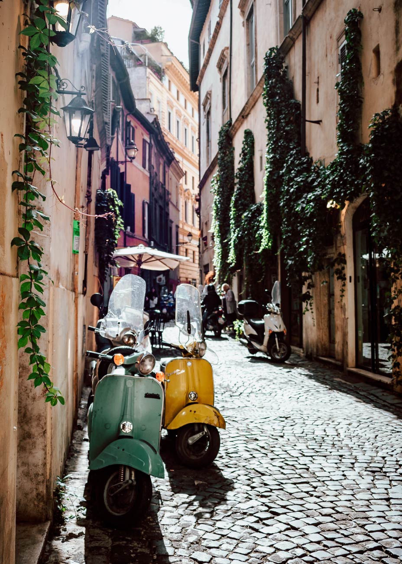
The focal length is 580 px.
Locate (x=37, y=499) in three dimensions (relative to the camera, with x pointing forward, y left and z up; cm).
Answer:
(341, 97, -129)

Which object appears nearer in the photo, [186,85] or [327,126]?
[327,126]

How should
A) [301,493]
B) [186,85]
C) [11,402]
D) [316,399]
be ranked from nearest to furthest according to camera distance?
[11,402] < [301,493] < [316,399] < [186,85]

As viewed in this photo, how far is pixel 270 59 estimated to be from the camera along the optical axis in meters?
14.0

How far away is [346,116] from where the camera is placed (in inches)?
363

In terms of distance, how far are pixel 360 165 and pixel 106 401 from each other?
5.54 meters

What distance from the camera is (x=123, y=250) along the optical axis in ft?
49.3

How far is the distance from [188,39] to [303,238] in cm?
2519

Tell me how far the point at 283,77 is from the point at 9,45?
1207 cm

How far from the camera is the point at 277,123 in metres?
13.2

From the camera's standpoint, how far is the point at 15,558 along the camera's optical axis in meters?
2.97

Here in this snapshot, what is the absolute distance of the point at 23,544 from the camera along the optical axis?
312cm

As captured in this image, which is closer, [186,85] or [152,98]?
[152,98]

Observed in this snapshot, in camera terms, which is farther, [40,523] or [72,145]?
[72,145]

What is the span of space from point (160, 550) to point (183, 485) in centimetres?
115

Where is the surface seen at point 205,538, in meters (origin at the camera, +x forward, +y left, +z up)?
(3.51, -0.03, -1.56)

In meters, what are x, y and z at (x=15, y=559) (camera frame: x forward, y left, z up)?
(2.93, 0.94, -1.41)

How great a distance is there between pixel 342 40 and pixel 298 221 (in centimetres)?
331

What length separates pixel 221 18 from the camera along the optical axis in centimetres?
2347

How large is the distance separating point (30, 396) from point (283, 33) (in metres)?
13.4

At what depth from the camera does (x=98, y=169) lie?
12508 millimetres

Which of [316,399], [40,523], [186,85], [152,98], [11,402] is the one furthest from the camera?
[186,85]

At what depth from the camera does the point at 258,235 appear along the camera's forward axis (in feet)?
47.2
